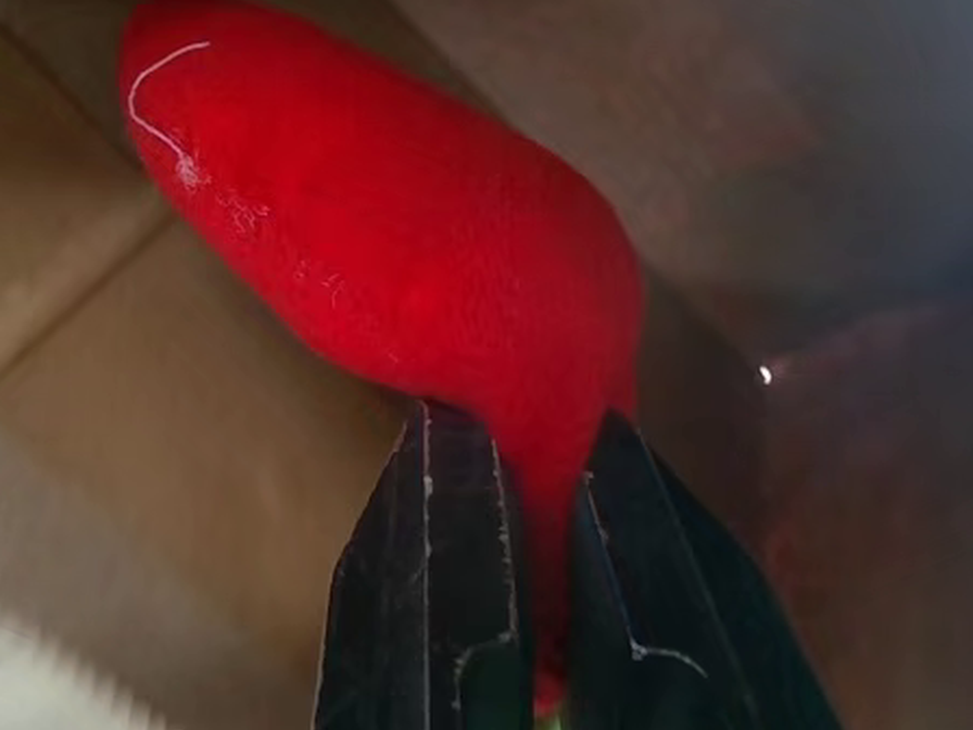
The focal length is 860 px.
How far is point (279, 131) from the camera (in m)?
0.102
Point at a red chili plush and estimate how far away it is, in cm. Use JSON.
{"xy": [428, 246], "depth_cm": 8.8}
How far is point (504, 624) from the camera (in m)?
0.063
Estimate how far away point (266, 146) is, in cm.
10.1
